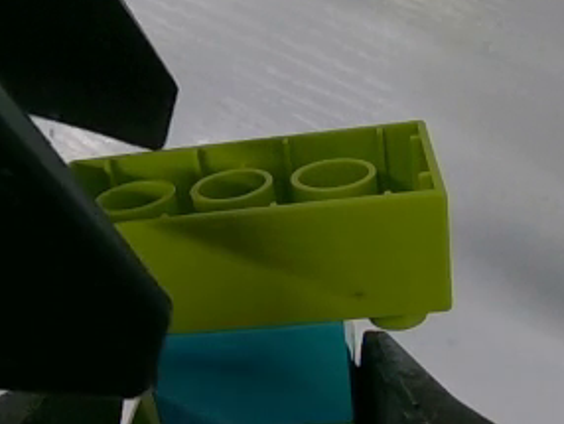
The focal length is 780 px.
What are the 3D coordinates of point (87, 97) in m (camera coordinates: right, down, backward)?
(-0.035, -0.021, -0.142)

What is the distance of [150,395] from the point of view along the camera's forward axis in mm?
133

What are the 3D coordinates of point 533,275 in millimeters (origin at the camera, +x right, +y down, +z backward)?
(87, 22, -269)

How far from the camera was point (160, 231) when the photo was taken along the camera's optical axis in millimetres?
115

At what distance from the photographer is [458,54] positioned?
26.7 centimetres

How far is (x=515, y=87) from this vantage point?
26.3cm

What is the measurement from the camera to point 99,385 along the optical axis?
78 millimetres

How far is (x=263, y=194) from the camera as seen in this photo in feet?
0.389

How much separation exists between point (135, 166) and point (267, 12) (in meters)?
0.160

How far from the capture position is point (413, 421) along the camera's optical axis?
95 mm

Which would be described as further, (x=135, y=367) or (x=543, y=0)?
(x=543, y=0)

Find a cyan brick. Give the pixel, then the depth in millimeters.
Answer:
(253, 377), 129 millimeters

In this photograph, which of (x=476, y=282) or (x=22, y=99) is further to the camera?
(x=476, y=282)

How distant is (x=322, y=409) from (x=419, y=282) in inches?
1.20

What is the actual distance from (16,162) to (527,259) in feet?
0.761

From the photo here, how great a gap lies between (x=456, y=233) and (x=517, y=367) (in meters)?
0.053

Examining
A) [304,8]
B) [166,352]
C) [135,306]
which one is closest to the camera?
[135,306]

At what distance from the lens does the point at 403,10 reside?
270 mm
